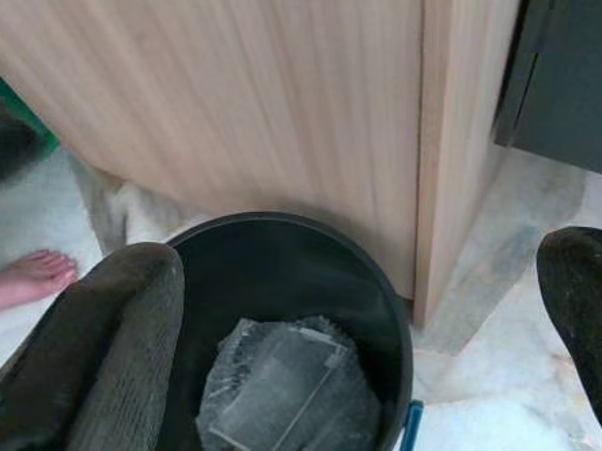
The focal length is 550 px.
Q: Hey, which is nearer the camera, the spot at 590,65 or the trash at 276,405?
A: It's the spot at 590,65.
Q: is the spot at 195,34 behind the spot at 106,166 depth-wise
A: No.
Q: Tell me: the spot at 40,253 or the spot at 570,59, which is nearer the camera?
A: Going with the spot at 570,59.
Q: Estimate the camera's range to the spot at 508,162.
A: It's 780 millimetres away.
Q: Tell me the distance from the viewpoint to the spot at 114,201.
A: The depth is 904 millimetres.
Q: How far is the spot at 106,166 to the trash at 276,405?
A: Approximately 482 millimetres.
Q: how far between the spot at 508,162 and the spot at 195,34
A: Around 525 millimetres, point to point.
